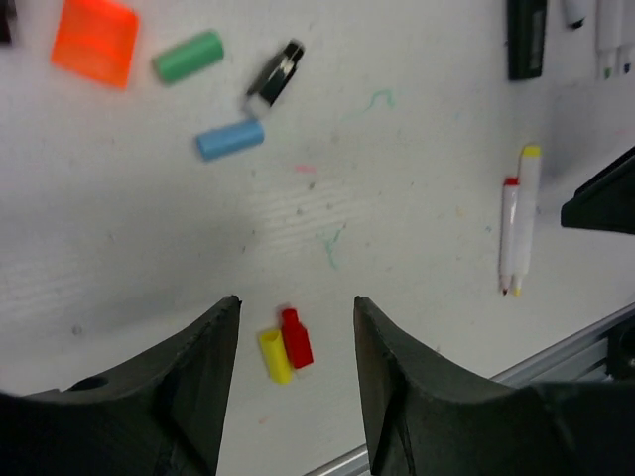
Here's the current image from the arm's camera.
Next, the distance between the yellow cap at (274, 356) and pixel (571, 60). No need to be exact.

Roughly 29 centimeters in a straight line.

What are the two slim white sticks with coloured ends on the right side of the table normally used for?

drawing or writing

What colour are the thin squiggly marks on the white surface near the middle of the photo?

green

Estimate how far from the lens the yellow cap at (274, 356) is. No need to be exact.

I'd say 22 centimeters.

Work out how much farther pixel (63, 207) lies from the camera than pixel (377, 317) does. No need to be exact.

Estimated 4 centimeters.

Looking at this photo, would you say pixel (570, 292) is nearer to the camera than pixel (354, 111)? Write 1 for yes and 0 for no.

0

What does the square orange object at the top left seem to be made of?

It seems to be made of plastic.

